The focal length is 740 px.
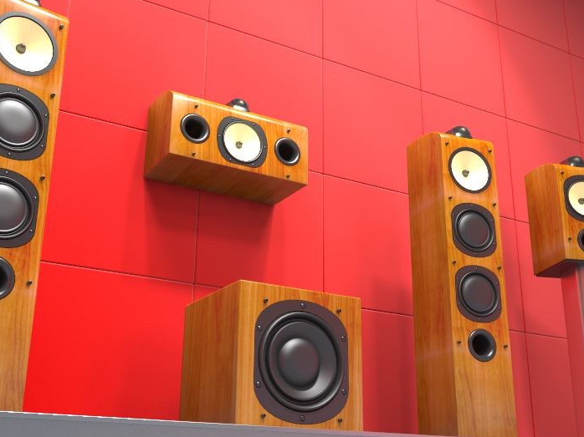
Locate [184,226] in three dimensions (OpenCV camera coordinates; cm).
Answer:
(-36, 3, 245)

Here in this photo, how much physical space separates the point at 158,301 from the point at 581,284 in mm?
1469

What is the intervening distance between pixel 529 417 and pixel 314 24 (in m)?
1.80

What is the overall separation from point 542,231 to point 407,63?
96cm

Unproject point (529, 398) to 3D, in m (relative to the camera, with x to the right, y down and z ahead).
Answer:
(0.96, 0.73, 3.03)

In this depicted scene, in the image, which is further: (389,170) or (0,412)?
(389,170)

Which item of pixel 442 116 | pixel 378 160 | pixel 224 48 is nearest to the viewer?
pixel 224 48

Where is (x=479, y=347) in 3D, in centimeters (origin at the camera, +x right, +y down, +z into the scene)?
(58, 40, 232)

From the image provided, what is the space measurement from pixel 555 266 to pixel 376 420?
2.76 ft

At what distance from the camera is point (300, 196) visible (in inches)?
108

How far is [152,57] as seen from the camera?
258cm

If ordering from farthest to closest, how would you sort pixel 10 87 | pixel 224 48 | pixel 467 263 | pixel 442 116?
pixel 442 116 > pixel 224 48 > pixel 467 263 > pixel 10 87

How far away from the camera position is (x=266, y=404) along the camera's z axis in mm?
1742

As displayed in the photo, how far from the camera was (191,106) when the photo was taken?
2329 mm

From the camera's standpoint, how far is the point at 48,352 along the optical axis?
6.94ft

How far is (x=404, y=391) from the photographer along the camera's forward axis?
107 inches

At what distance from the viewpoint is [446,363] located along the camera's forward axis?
2249 mm

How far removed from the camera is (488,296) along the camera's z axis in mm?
2317

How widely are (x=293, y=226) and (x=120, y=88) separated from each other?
30.2 inches

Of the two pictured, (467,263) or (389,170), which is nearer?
(467,263)

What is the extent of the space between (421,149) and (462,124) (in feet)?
2.62

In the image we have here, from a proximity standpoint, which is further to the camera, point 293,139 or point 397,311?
point 397,311

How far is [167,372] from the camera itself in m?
2.28
